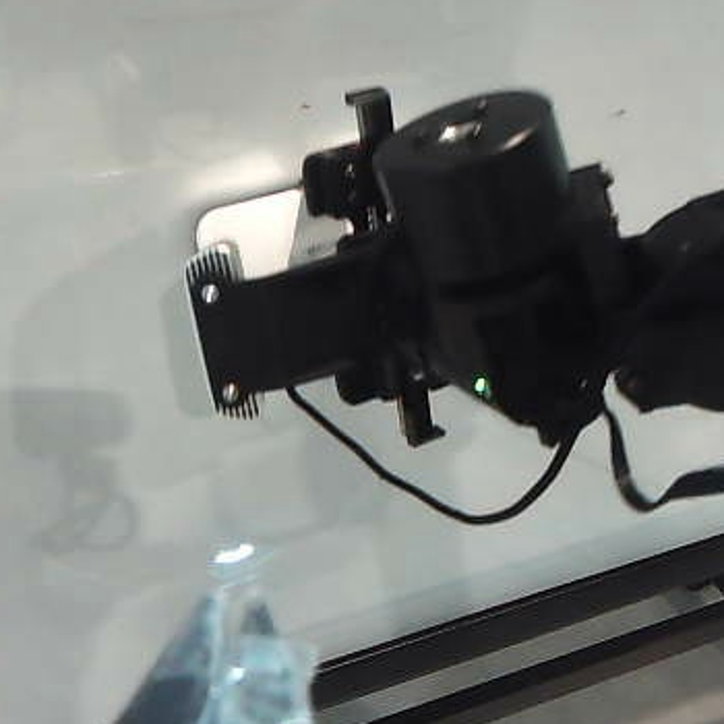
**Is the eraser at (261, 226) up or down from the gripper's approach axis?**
down

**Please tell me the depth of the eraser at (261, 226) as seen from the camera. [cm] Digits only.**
51.9

